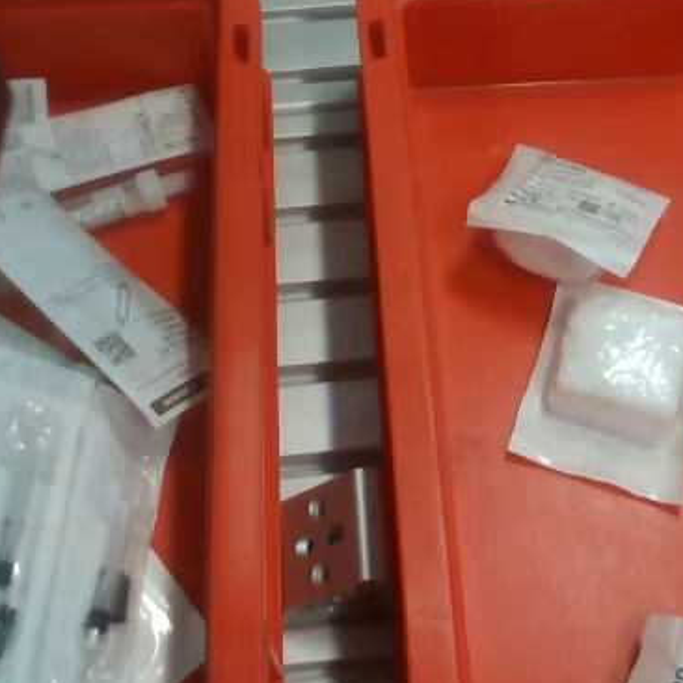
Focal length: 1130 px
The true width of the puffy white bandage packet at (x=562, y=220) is 6.8 cm.
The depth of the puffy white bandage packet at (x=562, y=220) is 45.7 cm.
